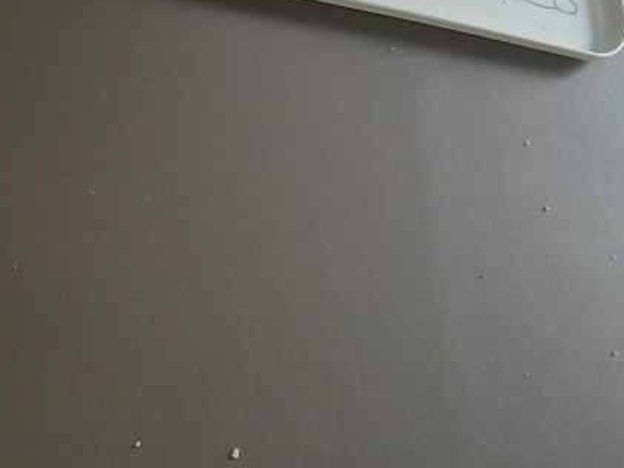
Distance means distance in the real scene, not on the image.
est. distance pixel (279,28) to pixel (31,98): 12.6cm
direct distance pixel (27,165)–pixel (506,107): 25.8cm
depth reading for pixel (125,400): 27.6cm
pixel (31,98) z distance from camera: 28.8cm
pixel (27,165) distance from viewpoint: 28.2cm
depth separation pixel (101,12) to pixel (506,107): 8.4cm
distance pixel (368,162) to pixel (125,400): 16.2cm
